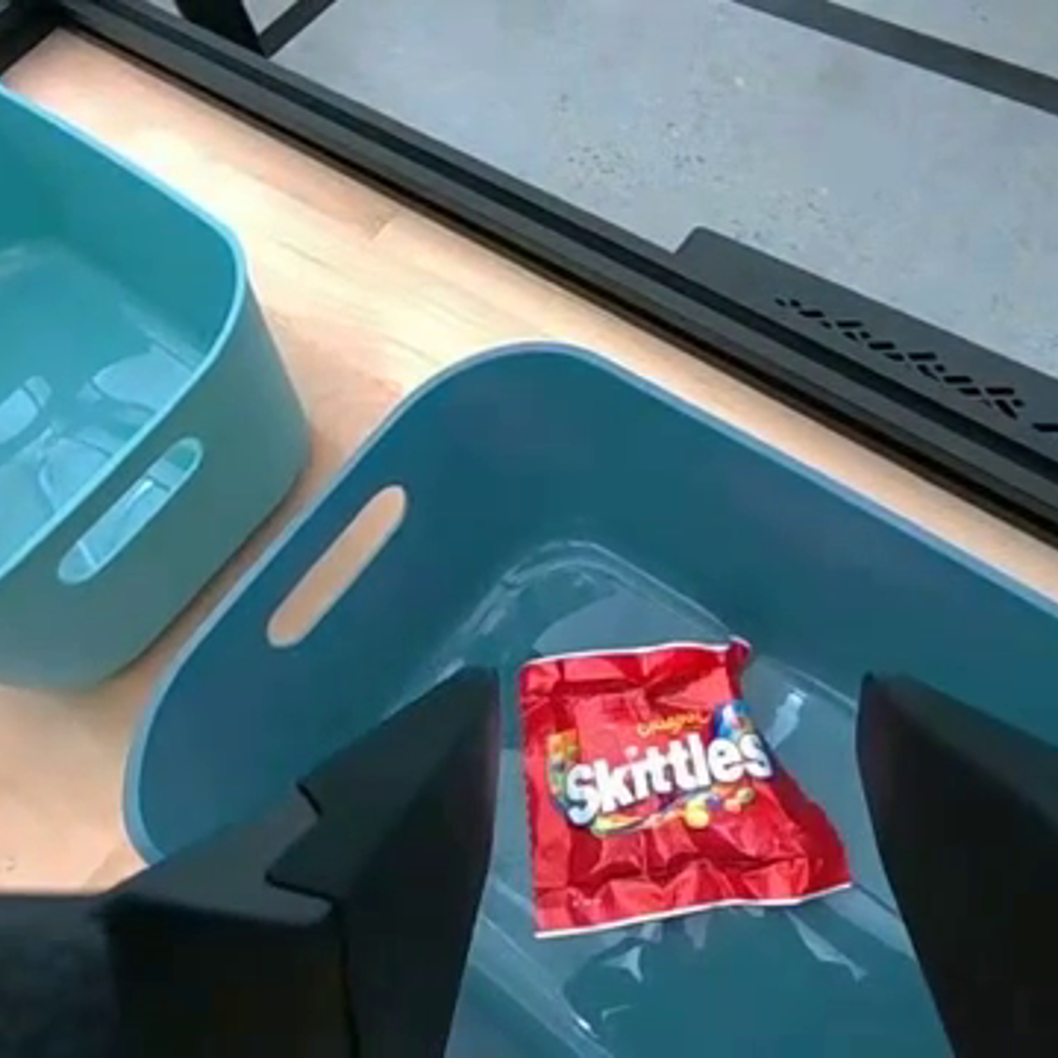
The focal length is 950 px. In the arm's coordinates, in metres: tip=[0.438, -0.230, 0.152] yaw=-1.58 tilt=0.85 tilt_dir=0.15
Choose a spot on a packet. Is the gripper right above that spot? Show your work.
Packet: at (680, 827)
Spot straight below the gripper: (746, 870)
Offset right in the image ≈ -0.016 m
Offset up in the image ≈ 0.010 m
Image right, in the arm's axes = (cos(yaw), sin(yaw)) = (cos(-1.58), sin(-1.58)) = (-0.009, -1.000)
Image up, in the arm's axes = (-sin(yaw), cos(yaw)) = (1.000, -0.009)
Move = offset right × image right + offset up × image up = -0.016 × (-0.009, -1.000) + 0.010 × (1.000, -0.009) = (0.010, 0.016) m
Goal = tip + move = (0.438, -0.230) + (0.010, 0.016) = (0.448, -0.214) m
Length of the move = √(0.010² + 0.016²) = 0.019 m
Lined up (within 0.02 m)? 0.019 < 0.02, so yes
